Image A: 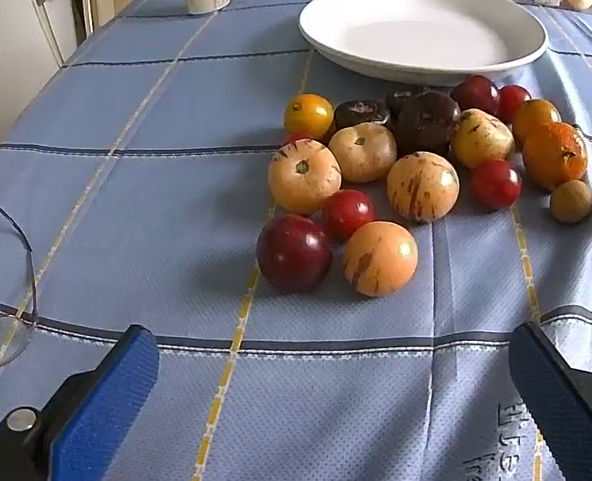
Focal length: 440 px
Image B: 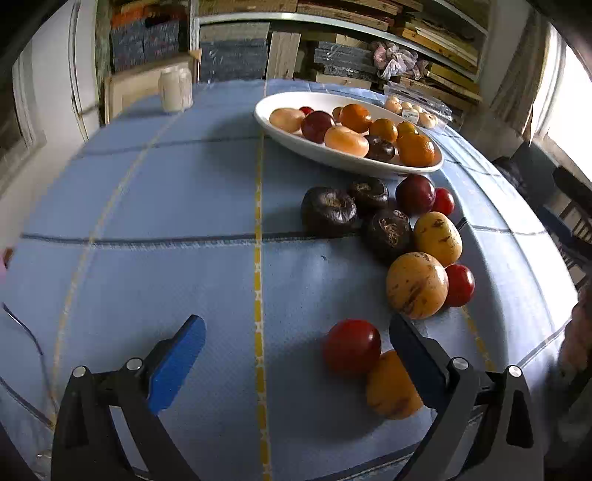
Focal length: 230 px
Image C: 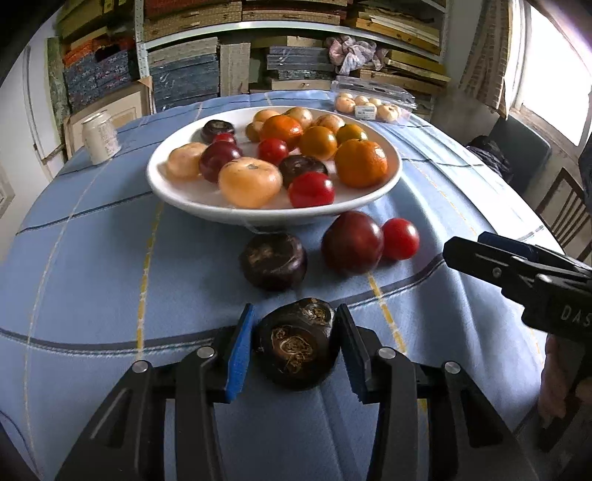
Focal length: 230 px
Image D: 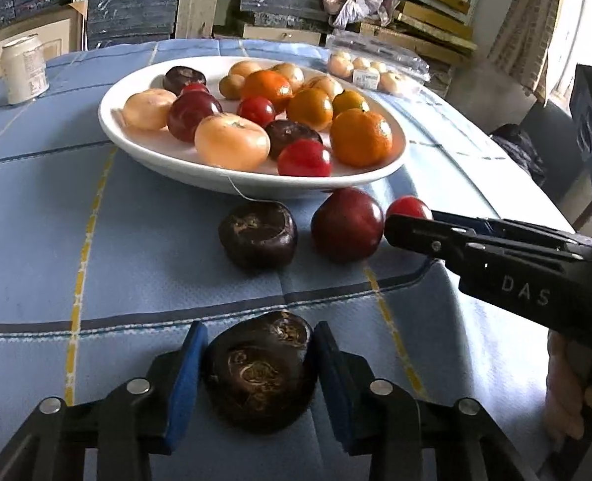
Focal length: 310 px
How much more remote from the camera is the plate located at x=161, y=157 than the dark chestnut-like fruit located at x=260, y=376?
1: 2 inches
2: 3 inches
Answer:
1: 2 inches
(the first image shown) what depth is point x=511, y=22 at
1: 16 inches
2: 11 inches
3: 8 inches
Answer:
1: 16 inches
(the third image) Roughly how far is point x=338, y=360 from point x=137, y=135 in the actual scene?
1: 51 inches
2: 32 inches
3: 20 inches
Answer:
3: 20 inches
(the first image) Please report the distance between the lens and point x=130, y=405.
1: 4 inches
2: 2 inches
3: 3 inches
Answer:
1: 4 inches
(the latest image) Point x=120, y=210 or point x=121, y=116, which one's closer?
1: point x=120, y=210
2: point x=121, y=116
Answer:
1: point x=120, y=210
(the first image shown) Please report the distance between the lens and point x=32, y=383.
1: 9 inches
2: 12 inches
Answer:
1: 9 inches
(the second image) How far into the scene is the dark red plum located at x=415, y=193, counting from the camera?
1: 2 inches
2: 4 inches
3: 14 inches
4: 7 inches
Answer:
4: 7 inches
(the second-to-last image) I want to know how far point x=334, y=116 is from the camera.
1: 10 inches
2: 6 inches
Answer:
1: 10 inches
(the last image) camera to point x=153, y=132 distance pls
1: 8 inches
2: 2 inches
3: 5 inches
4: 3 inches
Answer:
1: 8 inches
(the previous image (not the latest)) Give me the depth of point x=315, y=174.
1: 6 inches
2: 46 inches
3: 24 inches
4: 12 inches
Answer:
1: 6 inches
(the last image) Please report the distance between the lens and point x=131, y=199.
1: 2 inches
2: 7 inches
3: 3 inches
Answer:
2: 7 inches
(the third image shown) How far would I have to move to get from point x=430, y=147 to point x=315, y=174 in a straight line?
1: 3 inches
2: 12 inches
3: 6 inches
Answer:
2: 12 inches
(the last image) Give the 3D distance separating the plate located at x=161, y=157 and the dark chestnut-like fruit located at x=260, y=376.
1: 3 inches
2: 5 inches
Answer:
2: 5 inches
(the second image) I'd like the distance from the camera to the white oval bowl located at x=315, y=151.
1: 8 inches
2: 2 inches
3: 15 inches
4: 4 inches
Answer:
1: 8 inches
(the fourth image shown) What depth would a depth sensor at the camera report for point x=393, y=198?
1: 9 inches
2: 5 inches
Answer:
1: 9 inches
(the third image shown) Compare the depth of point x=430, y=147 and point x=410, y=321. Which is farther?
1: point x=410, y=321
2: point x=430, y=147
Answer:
2: point x=430, y=147
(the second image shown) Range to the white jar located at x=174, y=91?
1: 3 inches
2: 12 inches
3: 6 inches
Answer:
2: 12 inches
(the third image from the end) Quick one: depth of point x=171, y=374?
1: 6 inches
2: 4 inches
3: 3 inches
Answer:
3: 3 inches
